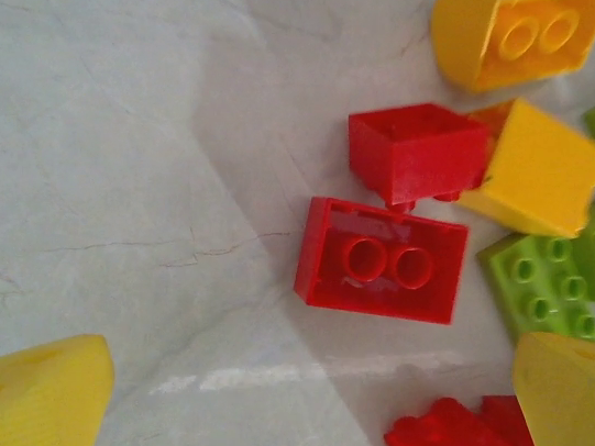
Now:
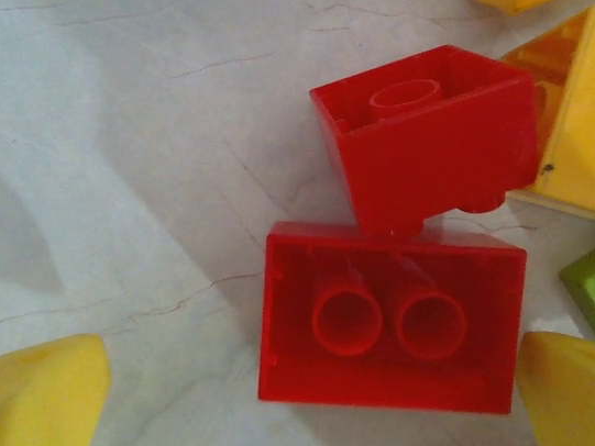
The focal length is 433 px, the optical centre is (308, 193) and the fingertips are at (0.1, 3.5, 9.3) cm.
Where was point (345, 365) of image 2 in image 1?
[354, 292]
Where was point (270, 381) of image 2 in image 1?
[315, 293]
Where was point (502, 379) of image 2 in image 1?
[448, 302]
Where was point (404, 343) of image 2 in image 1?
[396, 277]
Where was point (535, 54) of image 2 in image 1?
[480, 118]
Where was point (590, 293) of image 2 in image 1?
[491, 265]
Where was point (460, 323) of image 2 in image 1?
[428, 268]
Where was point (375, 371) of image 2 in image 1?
[372, 297]
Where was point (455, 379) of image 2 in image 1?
[420, 304]
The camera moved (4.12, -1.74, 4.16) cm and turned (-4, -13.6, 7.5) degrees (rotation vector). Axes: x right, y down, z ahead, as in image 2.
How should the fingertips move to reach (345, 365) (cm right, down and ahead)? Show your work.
Match in image 1: (354, 292)
Lens distortion: small
Without the rotation = (354, 292) rotated by (4, 13.6, -7.5) degrees = (473, 251)
Disparity in x = 473 - 345 = 128 px
Pixels from centre = 473 - 308 = 165 px
Depth = (focal length * move right - pixels from centre * move ahead) / disparity = (433 * 4.12 - 165 * 4.16) / 128 = (1783.96 - 686.4) / 128 = 1097.56 / 128 = 8.6 cm
Right of the camera = (x - centre x) * depth / focal length = (345 - 308) * 8.6 / 433 = 0.7 cm
Down from the camera = (y - centre y) * depth / focal length = (365 - 193) * 8.6 / 433 = 3.4 cm
From the fingertips = (right, down, depth) - fingertips = (0.7, 3.4, 8.6) - (0.1, 3.5, 9.3) = (0.6, -0.1, -0.7) cm
Between the fingers? yes
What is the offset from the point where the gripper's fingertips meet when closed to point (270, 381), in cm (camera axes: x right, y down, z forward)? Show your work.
Match in image 1: (315, 293)
Lens distortion: small
Without the rotation = (315, 293) rotated by (4, 13.6, -7.5) degrees = (431, 256)
Disparity in x = 431 - 270 = 161 px
Pixels from centre = 431 - 308 = 123 px
Depth = (focal length * move right - pixels from centre * move ahead) / disparity = (433 * 4.12 - 123 * 4.16) / 161 = (1783.96 - 511.68) / 161 = 1272.28 / 161 = 7.9 cm
Right of the camera = (x - centre x) * depth / focal length = (270 - 308) * 7.9 / 433 = -0.7 cm
Down from the camera = (y - centre y) * depth / focal length = (381 - 193) * 7.9 / 433 = 3.4 cm
From the fingertips = (right, down, depth) - fingertips = (-0.7, 3.4, 7.9) - (0.1, 3.5, 9.3) = (-0.8, -0.1, -1.4) cm
Between the fingers? yes
